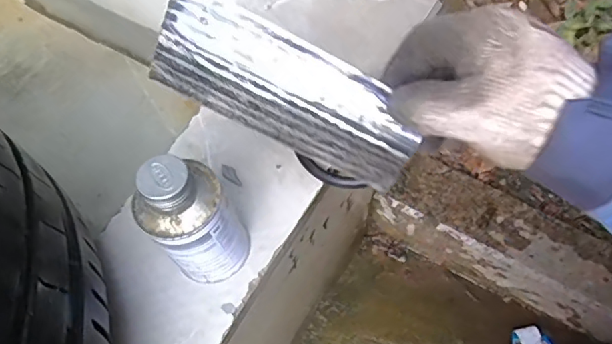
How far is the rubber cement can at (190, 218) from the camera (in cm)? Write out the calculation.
Edge pixels: (142, 164), (241, 268)
Actual size ≈ 10.8 cm
Size in pixels = √((241 - 142)² + (268 - 164)²) = 144 px
Focal length ≈ 530 px
Depth = focal length × actual size / size in pixels = 530 × 10.8 / 144 = 39.8 cm
